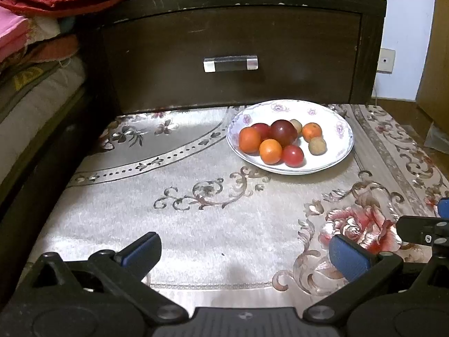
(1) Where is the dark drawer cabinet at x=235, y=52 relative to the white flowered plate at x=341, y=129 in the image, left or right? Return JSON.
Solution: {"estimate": "left"}
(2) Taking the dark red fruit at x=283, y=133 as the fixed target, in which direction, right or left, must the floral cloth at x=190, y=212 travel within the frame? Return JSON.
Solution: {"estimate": "right"}
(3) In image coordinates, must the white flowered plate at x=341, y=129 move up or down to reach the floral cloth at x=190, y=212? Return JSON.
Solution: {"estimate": "down"}
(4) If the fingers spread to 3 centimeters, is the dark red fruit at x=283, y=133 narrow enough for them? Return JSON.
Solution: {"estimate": false}
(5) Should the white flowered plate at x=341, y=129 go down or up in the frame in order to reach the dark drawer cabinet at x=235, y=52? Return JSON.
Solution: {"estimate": "up"}
